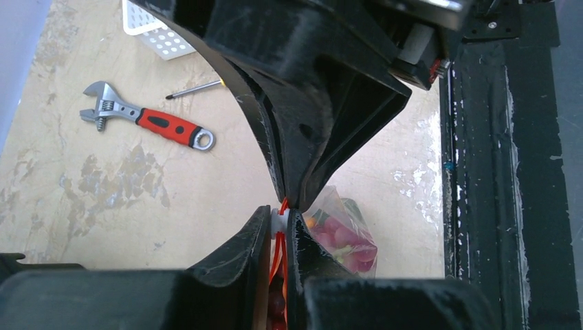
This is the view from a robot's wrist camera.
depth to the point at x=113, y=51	51.4 centimetres.
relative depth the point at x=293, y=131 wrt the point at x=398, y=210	-26.8 centimetres.
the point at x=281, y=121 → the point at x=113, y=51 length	55.4 centimetres.
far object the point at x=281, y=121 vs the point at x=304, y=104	The point at x=281, y=121.
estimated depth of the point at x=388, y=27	8.3 centimetres.
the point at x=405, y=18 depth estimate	8.0 centimetres.
